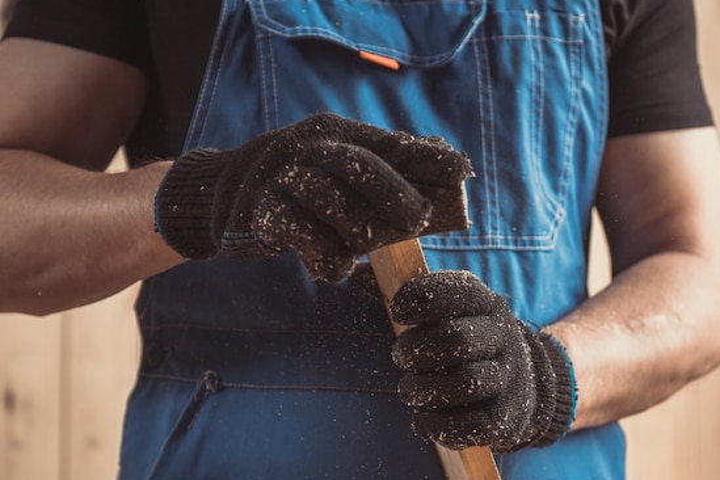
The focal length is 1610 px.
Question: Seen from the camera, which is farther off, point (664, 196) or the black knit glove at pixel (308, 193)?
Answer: point (664, 196)

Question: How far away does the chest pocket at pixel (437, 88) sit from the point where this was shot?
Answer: approx. 45.4 inches

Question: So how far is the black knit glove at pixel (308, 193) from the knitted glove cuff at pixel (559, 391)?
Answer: approx. 10.5 inches

